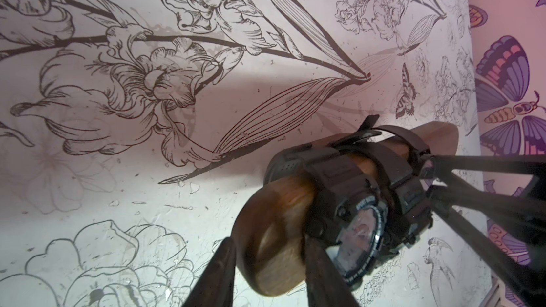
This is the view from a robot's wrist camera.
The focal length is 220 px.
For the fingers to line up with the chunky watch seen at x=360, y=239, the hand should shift 45 mm right.
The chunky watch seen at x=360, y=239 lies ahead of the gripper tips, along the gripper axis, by 14 mm.
